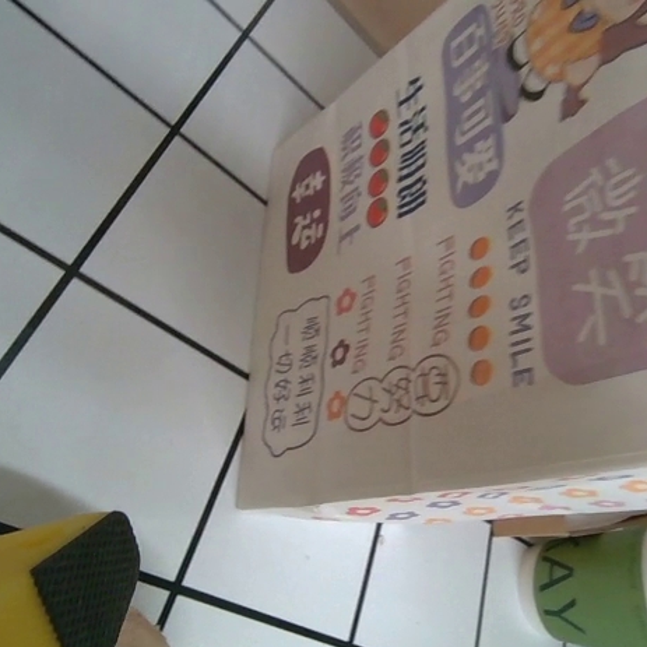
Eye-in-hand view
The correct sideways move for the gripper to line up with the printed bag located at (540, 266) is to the right.
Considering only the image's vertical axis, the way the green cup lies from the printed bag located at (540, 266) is down.
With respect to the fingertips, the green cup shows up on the right side of the frame.
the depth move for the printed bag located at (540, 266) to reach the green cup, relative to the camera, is farther
